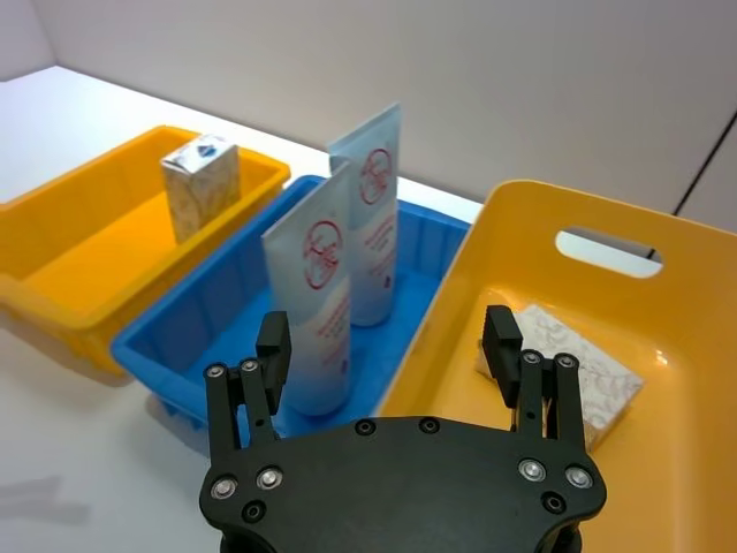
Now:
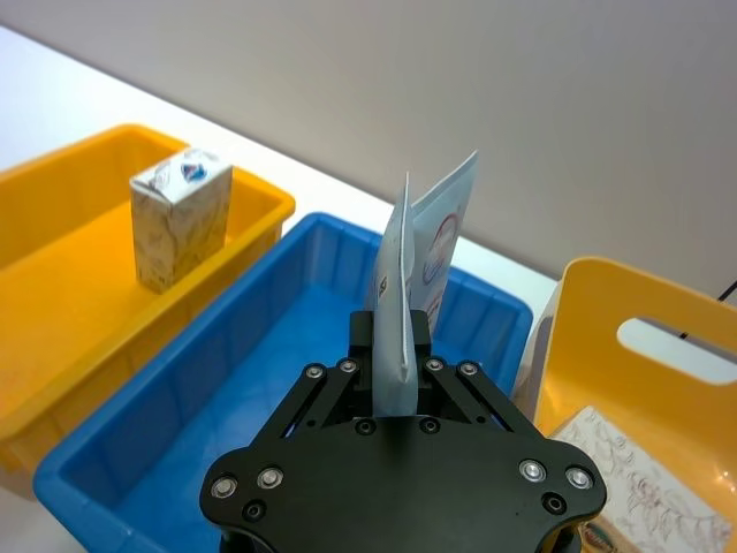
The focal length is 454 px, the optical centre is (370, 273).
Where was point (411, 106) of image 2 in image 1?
[382, 82]
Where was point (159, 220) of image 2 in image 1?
[184, 188]
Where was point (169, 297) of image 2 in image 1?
[194, 240]
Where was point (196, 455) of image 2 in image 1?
[223, 356]
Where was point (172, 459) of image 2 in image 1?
[206, 359]
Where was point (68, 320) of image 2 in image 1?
[127, 274]
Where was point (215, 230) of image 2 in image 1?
[231, 197]
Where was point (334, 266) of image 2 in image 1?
hidden
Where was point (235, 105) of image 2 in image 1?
[245, 102]
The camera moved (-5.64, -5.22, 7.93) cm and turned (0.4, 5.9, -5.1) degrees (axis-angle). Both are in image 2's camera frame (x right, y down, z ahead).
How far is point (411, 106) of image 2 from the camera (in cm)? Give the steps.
Match in image 1: (382, 82)
Lens distortion: small
Corrected for the turn = (382, 82) rotated by (-0.4, -5.9, 5.1) degrees = (352, 85)
Parallax in x = 352 - 411 = -59 px
Pixels from centre = 352 - 370 = -18 px
Depth = (focal length * move right - pixels from centre * move ahead) / parallax = (454 * (-5.64) - (-18) * 7.93) / (-59) = (-2560.56 - (-142.74)) / (-59) = -2417.82 / (-59) = 41.0 cm
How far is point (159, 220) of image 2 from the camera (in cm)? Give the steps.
Match in image 1: (184, 188)
Lens distortion: small
Corrected for the turn = (184, 188) rotated by (-0.4, -5.9, 5.1) degrees = (136, 168)
Parallax in y = 168 - 220 = -52 px
Pixels from centre = 168 - 273 = -105 px
Depth = (focal length * move down - pixels from centre * move ahead) / parallax = (454 * (-5.22) - (-105) * 7.93) / (-52) = (-2369.88 - (-832.65)) / (-52) = -1537.23 / (-52) = 29.6 cm
